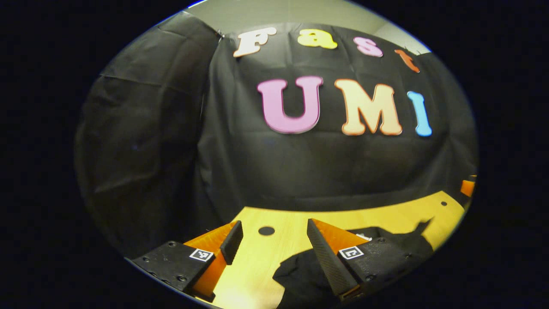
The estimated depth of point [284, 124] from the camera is 60.2 centimeters.
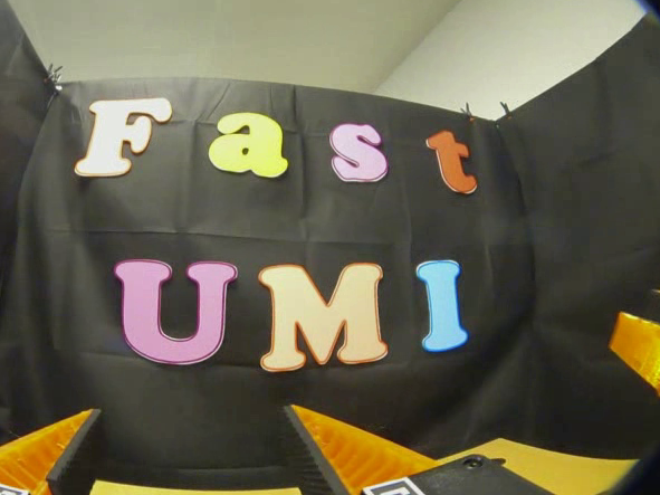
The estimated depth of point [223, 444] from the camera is 71.3 centimeters.
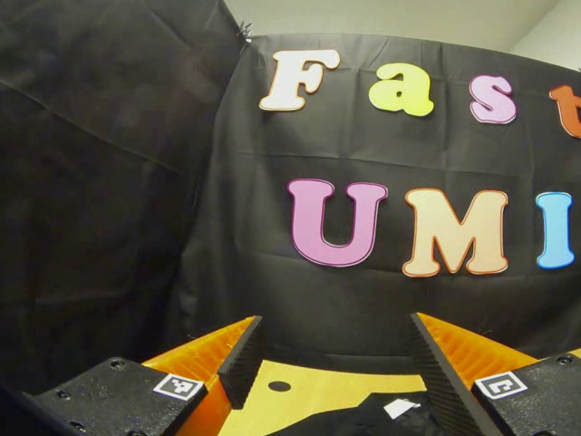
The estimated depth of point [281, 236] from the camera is 92.1 centimeters.
